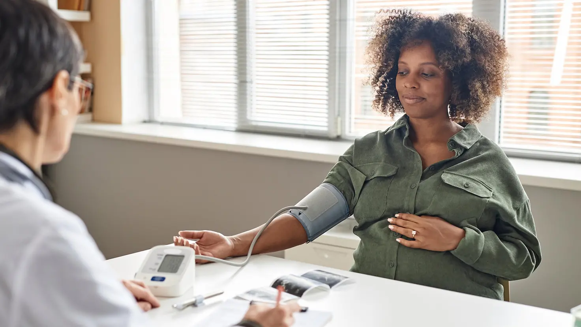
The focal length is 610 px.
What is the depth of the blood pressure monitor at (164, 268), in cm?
137.8
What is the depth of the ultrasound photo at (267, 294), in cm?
134.4
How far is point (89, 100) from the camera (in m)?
3.529
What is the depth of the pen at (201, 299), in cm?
129.5
